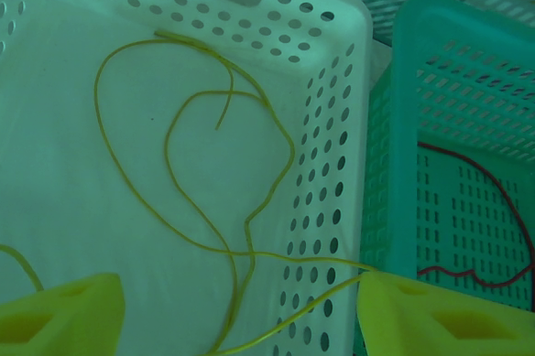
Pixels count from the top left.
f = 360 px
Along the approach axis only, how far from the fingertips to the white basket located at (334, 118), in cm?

13.6 cm

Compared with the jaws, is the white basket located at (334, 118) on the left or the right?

Right

